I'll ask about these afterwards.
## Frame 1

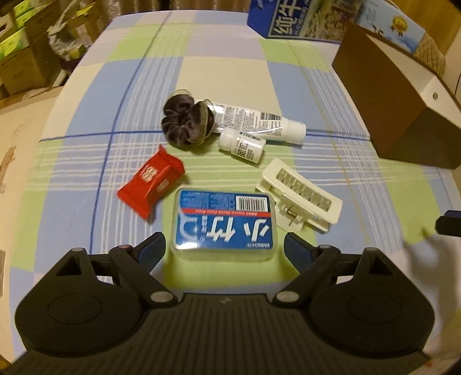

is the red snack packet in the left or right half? left
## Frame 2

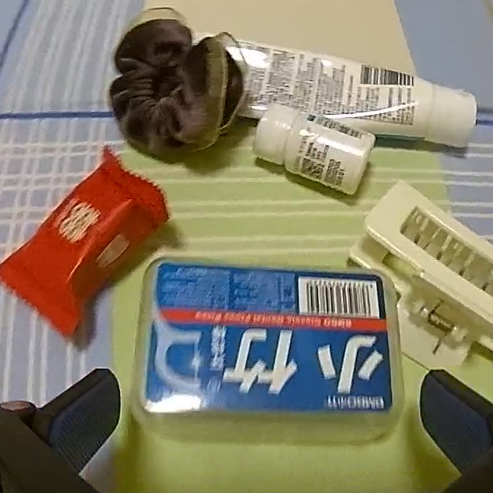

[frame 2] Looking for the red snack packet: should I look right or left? left
